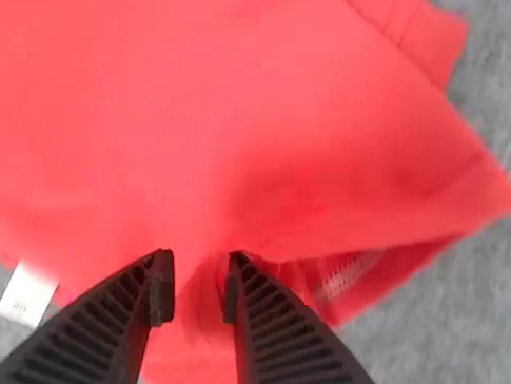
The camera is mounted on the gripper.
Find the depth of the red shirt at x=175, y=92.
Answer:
7 inches
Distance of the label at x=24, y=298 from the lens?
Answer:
7 inches
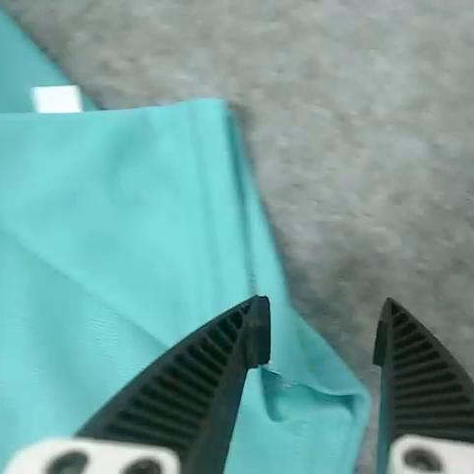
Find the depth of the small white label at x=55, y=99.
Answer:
7 inches
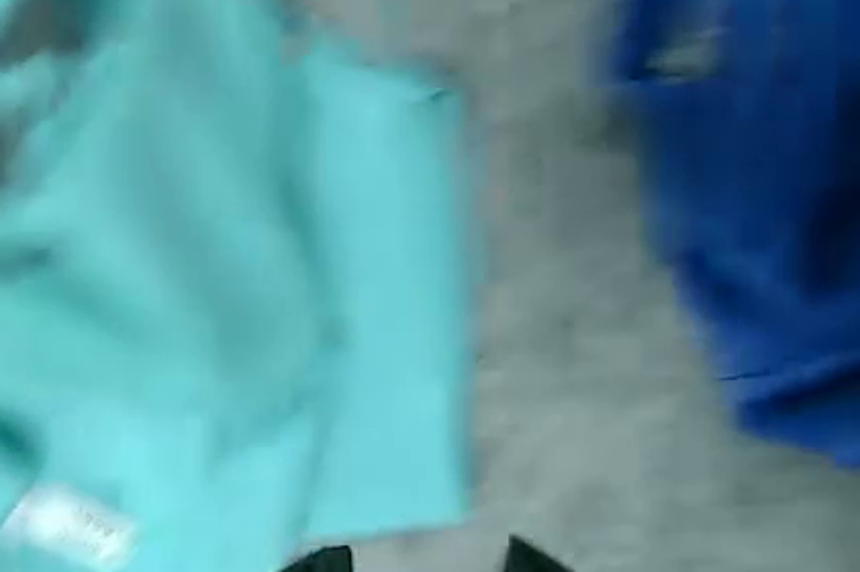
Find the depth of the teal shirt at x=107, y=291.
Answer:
8 inches
